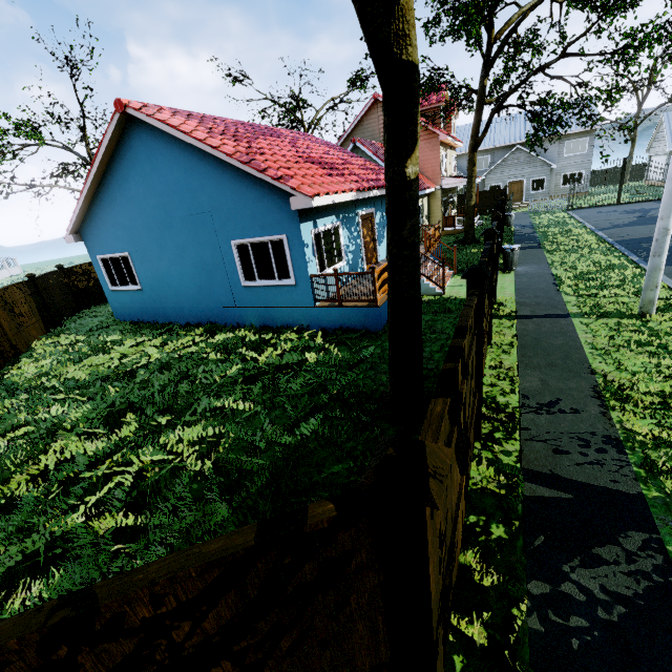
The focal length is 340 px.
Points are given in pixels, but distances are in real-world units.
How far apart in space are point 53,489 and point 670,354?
11259 millimetres

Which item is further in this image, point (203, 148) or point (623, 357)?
point (203, 148)

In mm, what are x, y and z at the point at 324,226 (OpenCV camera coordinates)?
(-332, -3306, 10125)

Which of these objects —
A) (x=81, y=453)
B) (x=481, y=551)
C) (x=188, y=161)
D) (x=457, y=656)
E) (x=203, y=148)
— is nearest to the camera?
(x=457, y=656)

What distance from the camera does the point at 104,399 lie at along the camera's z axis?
7680 millimetres

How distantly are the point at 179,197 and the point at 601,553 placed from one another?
12.1 meters

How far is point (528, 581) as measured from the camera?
3.29 metres

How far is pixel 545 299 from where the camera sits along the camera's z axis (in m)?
10.1

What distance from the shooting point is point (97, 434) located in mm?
7039

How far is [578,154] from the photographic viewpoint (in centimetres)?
3450

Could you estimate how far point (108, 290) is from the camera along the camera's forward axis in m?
13.9

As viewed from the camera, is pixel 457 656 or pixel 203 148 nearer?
pixel 457 656

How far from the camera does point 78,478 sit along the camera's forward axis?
18.4ft

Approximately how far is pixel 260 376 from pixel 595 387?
22.3ft

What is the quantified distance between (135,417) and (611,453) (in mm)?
8122

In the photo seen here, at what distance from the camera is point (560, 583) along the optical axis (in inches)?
127

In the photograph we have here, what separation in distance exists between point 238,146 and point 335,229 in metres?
3.59

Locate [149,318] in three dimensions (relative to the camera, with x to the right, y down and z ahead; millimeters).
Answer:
(-7462, -694, 13453)

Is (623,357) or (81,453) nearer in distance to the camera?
(81,453)

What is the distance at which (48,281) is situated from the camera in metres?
15.3

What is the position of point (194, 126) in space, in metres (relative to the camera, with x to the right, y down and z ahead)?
(-4.01, -5.95, 9.54)

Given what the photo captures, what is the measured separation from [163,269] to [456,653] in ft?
41.4

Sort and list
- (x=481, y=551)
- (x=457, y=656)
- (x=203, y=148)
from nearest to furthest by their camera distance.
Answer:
(x=457, y=656)
(x=481, y=551)
(x=203, y=148)
